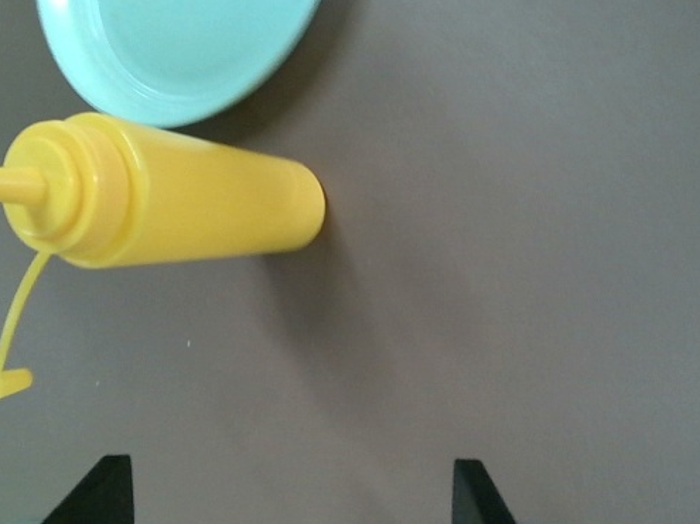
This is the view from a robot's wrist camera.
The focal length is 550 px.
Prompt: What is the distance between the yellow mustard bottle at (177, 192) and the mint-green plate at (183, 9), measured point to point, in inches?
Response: 7.3 inches.

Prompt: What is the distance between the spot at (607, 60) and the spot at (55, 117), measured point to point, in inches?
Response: 13.0 inches.

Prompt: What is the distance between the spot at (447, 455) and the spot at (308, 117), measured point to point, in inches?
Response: 7.2 inches.

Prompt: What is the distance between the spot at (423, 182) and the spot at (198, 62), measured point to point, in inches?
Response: 5.7 inches.

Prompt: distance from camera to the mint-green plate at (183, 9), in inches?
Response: 12.1 inches.

